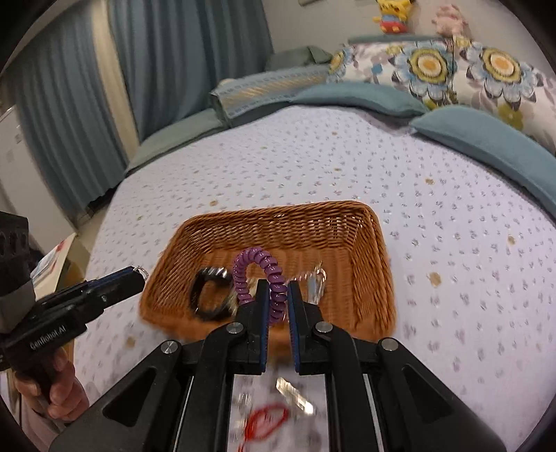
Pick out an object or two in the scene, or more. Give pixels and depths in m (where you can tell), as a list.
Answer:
- floral bedspread [452, 195]: 0.315 m
- red cord [266, 422]
- dark bangle [209, 296]
- purple coil hair tie [259, 278]

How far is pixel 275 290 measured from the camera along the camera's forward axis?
119mm

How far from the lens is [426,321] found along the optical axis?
0.18 m

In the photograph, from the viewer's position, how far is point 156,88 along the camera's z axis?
146.6 centimetres

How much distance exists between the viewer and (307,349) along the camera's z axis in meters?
0.07

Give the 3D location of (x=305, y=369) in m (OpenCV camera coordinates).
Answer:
(0.010, 0.050, 0.065)

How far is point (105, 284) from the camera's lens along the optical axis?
11.8 centimetres

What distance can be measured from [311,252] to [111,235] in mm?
523

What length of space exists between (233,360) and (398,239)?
0.946ft

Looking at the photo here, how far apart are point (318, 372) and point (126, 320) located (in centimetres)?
33.3

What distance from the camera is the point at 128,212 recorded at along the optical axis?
1.707 ft

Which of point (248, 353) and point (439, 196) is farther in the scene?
point (439, 196)

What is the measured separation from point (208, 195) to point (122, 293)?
1.254 feet

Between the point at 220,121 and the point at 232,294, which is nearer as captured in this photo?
the point at 232,294

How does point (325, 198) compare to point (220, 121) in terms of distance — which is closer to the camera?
point (325, 198)

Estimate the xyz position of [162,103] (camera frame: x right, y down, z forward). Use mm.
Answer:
(-1117, -1248, 1594)

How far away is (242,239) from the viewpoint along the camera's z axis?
319 millimetres

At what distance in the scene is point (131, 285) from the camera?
134 mm
